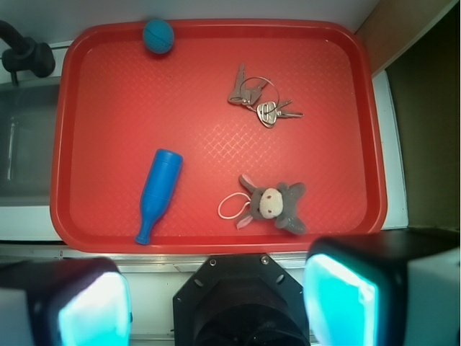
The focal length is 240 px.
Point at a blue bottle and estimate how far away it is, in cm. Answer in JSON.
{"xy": [159, 192], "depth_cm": 26.8}
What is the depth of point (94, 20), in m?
0.302
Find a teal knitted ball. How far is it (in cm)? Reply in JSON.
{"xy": [159, 35], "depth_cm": 29.5}
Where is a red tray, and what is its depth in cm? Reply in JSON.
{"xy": [108, 107], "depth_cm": 30.8}
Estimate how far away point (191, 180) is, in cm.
29.8
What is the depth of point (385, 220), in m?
0.299
